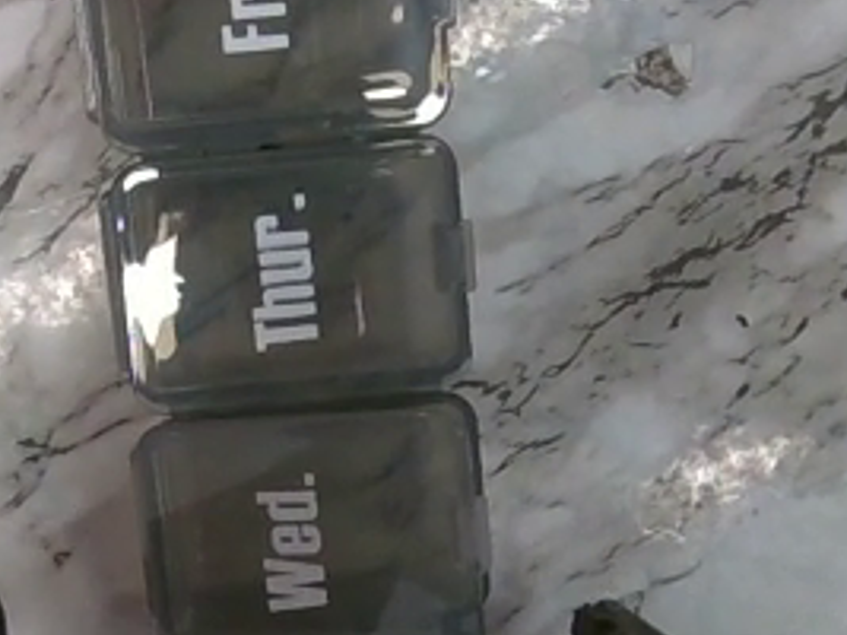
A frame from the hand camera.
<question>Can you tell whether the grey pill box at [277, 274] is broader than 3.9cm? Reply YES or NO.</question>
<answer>NO.</answer>
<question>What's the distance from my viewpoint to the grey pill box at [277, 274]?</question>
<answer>13.5cm.</answer>
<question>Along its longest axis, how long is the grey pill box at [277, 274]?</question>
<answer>3.9cm.</answer>
